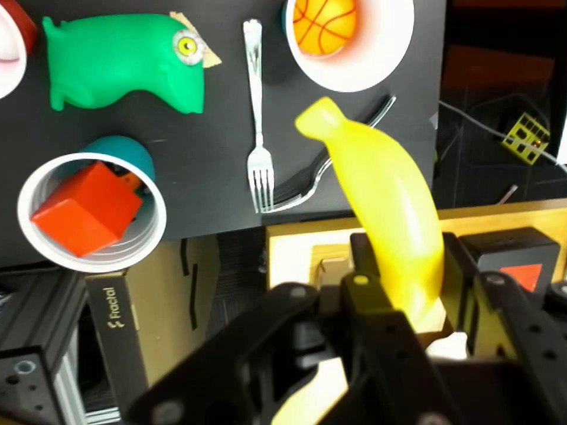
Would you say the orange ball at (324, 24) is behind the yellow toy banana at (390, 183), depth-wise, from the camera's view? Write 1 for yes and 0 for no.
1
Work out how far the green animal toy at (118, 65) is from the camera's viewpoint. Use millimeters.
351 millimeters
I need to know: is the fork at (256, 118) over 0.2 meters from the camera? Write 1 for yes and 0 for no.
1
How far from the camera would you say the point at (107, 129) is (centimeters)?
43 centimeters
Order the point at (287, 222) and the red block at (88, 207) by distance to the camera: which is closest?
the red block at (88, 207)
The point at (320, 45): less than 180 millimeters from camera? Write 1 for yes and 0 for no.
0
